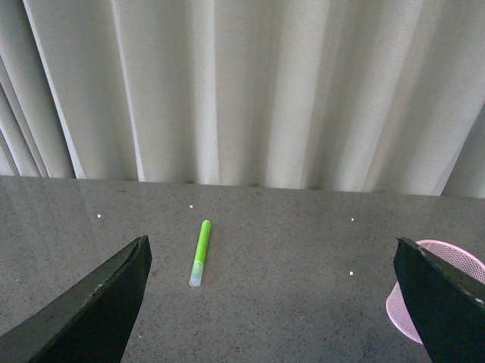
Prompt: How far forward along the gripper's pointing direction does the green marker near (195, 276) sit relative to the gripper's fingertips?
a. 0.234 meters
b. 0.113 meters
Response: a

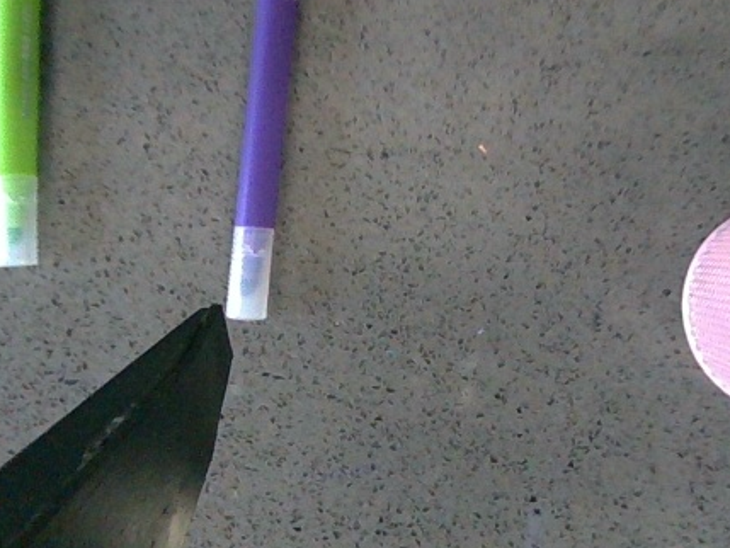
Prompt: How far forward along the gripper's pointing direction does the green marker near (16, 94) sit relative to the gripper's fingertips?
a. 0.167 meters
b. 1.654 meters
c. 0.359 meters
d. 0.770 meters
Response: a

